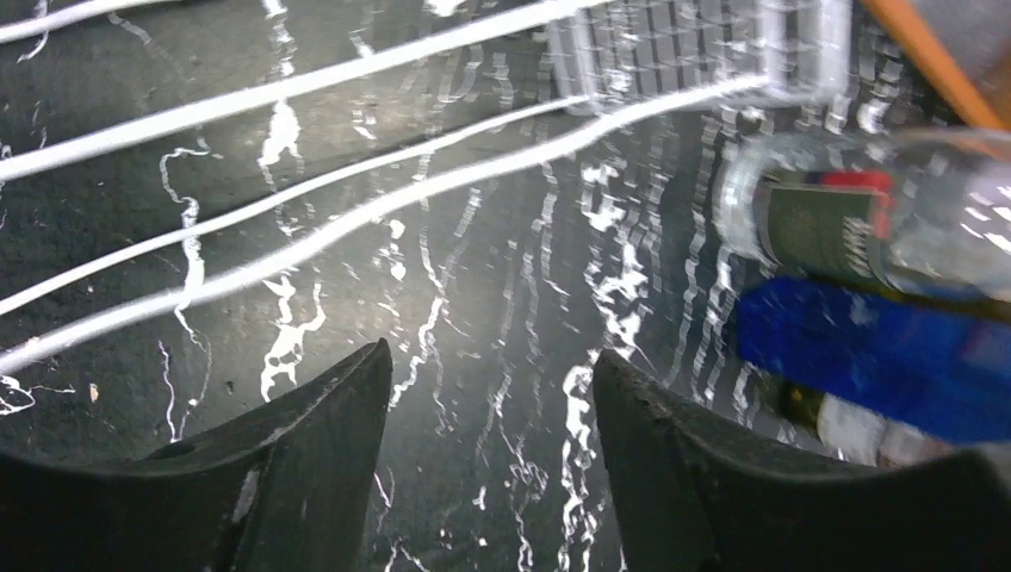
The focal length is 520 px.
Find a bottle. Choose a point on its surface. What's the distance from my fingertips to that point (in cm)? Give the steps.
Where the fingertips would meet: at (487, 352), depth ≈ 14.9 cm
Bottle: at (875, 211), depth ≈ 27.7 cm
Ahead = object depth − fingertip depth = 27.7 − 14.9 = 12.8 cm
Right of the fingertips ≈ 20.9 cm
Down from the fingertips ≈ -6.1 cm
Distance = √(ahead² + right² + down²) = √(12.8² + 20.9² + (-6.1)²) = 25.3 cm
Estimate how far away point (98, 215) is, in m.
0.199
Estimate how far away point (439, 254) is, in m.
0.275
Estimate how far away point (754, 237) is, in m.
0.352
